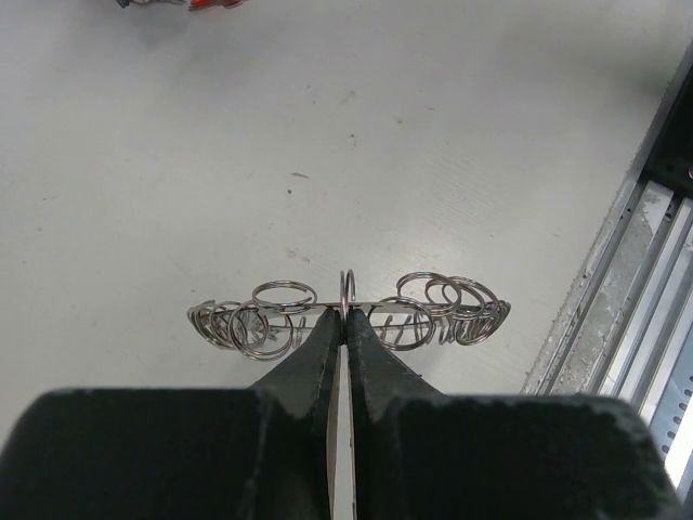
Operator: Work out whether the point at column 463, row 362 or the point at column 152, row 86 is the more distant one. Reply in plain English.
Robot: The point at column 152, row 86 sits farther back.
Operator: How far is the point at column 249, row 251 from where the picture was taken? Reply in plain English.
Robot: The camera is 340 mm from the point at column 249, row 251.
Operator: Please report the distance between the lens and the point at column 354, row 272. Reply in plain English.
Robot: Depth: 333 mm.
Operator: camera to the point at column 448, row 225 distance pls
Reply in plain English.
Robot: 340 mm from the camera.
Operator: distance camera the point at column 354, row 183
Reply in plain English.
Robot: That's 352 mm.
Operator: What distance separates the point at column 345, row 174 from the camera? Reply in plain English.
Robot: It's about 354 mm away.
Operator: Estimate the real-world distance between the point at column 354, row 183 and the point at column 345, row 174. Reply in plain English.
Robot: Somewhere around 11 mm.
